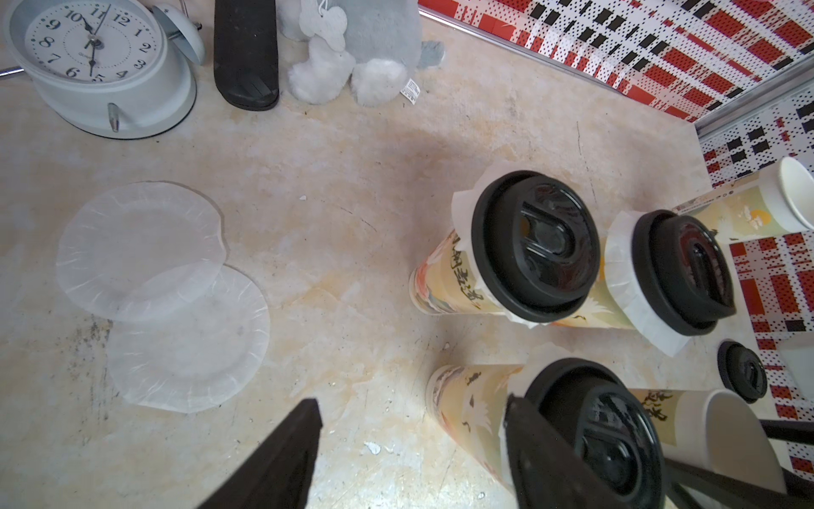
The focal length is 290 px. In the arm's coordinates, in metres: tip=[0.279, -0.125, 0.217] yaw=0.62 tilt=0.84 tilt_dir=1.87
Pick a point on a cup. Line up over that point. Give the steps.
Cup: pixel (705, 423)
Spot straight below the gripper: (341, 372)
Gap right in the picture ≈ 0.228 m
Gap up in the picture ≈ -0.026 m
Picture right, in the arm's axes = (cos(yaw), sin(yaw)) = (cos(0.62), sin(0.62)) = (0.814, 0.581)
Picture up, in the arm's axes = (-sin(yaw), cos(yaw)) = (-0.581, 0.814)
Move = gap right × picture right + gap up × picture up = 0.228 × (0.814, 0.581) + (-0.026) × (-0.581, 0.814) = (0.201, 0.111) m
Goal = tip + move = (0.279, -0.125) + (0.201, 0.111) = (0.480, -0.014) m
Length of the move = √(0.201² + 0.111²) = 0.230 m
Already lined up (within 0.02 m)? 0.230 ≥ 0.02, so no
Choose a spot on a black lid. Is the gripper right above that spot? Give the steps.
Black lid: pixel (535, 239)
Spot straight below the gripper: (341, 372)
Gap right in the picture ≈ 0.083 m
Gap up in the picture ≈ 0.076 m
Picture right, in the arm's axes = (cos(yaw), sin(yaw)) = (cos(0.62), sin(0.62)) = (0.814, 0.581)
Picture up, in the arm's axes = (-sin(yaw), cos(yaw)) = (-0.581, 0.814)
Move = gap right × picture right + gap up × picture up = 0.083 × (0.814, 0.581) + 0.076 × (-0.581, 0.814) = (0.023, 0.110) m
Goal = tip + move = (0.279, -0.125) + (0.023, 0.110) = (0.302, -0.015) m
Length of the move = √(0.023² + 0.110²) = 0.112 m
Lined up (within 0.02 m)? 0.112 ≥ 0.02, so no
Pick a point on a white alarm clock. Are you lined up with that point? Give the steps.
White alarm clock: pixel (106, 68)
Spot straight below the gripper: (341, 372)
Gap right in the picture ≈ -0.217 m
Gap up in the picture ≈ 0.231 m
Picture right, in the arm's axes = (cos(yaw), sin(yaw)) = (cos(0.62), sin(0.62)) = (0.814, 0.581)
Picture up, in the arm's axes = (-sin(yaw), cos(yaw)) = (-0.581, 0.814)
Move = gap right × picture right + gap up × picture up = -0.217 × (0.814, 0.581) + 0.231 × (-0.581, 0.814) = (-0.311, 0.062) m
Goal = tip + move = (0.279, -0.125) + (-0.311, 0.062) = (-0.032, -0.063) m
Length of the move = √((-0.311)² + 0.062²) = 0.317 m
Lined up (within 0.02 m)? 0.317 ≥ 0.02, so no
